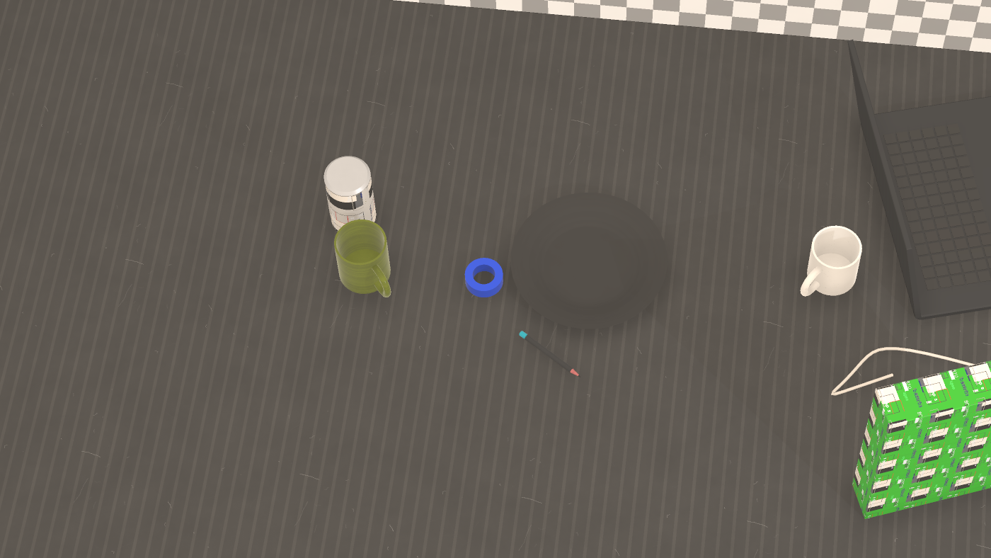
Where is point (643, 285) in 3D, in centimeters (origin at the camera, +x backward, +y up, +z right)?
(-344.3, -1.0, 20.9)

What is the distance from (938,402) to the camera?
9.942 feet

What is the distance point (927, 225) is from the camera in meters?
3.476

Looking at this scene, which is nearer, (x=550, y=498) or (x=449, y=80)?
(x=550, y=498)

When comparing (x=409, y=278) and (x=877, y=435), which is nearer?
(x=877, y=435)

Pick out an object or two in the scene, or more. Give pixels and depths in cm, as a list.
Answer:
- mug (363, 257): 348.6 cm

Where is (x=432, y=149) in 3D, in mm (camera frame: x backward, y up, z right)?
(-3576, 190, -93)

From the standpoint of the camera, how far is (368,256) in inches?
137.27

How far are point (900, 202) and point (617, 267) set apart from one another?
421 mm

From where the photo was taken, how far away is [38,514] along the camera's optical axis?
330.9cm

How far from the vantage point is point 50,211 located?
3.543 m

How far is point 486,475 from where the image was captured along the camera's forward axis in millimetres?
3319

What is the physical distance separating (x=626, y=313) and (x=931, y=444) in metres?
0.512

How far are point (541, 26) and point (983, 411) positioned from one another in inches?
39.10

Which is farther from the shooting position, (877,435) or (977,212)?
(977,212)

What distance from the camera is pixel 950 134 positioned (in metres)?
3.550

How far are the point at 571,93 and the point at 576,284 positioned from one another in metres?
0.326

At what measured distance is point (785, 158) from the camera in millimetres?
3552
